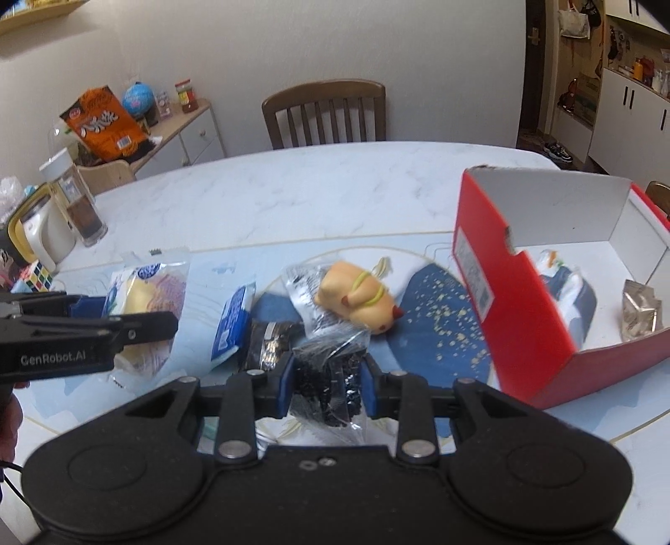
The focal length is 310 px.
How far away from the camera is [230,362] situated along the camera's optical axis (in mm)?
281

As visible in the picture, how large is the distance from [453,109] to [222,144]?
3.152 ft

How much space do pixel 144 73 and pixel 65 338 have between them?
1366 millimetres

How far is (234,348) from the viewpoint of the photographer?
10.16 inches

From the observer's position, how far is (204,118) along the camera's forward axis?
101.2 centimetres

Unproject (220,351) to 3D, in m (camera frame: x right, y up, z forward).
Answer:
(-0.096, -0.058, 0.264)

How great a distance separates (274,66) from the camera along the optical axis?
933 millimetres

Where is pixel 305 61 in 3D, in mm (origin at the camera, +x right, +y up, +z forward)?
(-86, 820, 920)

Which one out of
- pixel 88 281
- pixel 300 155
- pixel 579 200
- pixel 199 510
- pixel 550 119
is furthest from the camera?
pixel 550 119

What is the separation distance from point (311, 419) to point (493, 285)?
0.640 feet

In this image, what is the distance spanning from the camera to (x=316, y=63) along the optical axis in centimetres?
92.8

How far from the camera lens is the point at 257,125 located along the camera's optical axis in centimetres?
112.3

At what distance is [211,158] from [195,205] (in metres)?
0.732

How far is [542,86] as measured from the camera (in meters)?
1.936

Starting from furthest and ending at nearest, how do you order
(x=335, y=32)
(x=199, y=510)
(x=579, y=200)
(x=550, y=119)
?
1. (x=550, y=119)
2. (x=335, y=32)
3. (x=579, y=200)
4. (x=199, y=510)

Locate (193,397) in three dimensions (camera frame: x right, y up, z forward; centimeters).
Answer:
(-3.8, -3.1, 7.8)

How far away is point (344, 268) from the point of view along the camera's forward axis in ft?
0.874

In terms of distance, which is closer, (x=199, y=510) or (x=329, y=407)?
(x=199, y=510)

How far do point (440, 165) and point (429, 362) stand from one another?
37.2cm

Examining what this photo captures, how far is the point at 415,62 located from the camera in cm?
89.7

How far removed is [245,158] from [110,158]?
0.421 m

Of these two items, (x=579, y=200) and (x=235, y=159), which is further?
(x=235, y=159)

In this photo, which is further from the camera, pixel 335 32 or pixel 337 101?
pixel 337 101
